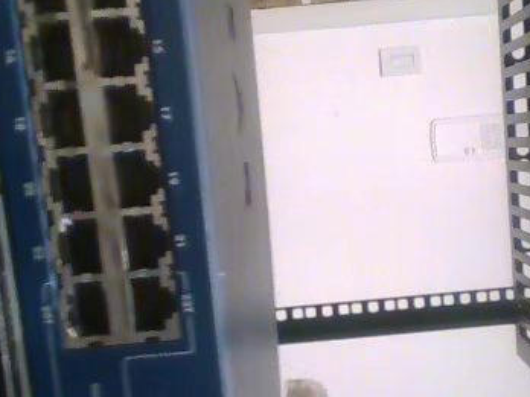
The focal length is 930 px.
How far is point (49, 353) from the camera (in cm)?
21.1
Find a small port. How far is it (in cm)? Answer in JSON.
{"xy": [139, 181], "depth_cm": 20.6}
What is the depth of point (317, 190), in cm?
231.5
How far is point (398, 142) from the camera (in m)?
2.336
